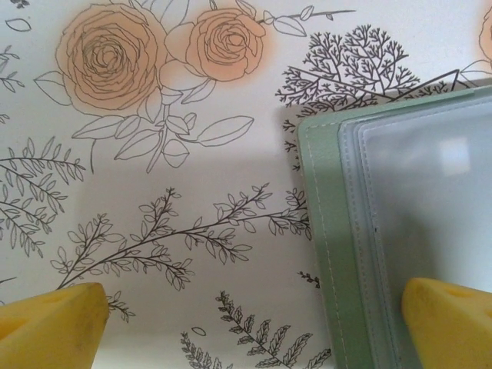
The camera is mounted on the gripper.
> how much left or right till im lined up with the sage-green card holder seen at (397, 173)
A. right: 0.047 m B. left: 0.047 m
A
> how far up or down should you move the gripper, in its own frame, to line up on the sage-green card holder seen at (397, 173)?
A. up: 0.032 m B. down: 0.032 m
A
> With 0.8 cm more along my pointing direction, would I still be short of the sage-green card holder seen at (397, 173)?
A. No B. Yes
B
